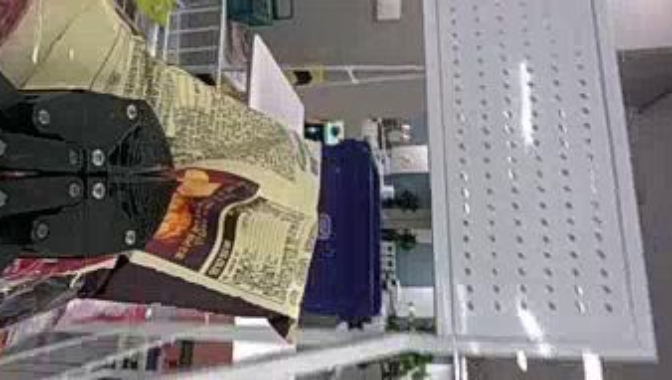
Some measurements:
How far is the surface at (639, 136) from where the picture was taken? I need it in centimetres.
281.4

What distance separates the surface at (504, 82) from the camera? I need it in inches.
18.4

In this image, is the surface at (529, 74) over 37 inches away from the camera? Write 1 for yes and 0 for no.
0

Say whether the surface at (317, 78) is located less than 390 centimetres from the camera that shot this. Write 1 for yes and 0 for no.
1

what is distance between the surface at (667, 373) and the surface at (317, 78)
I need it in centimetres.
264.1

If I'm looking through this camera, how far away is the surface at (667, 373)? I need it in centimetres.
262.8

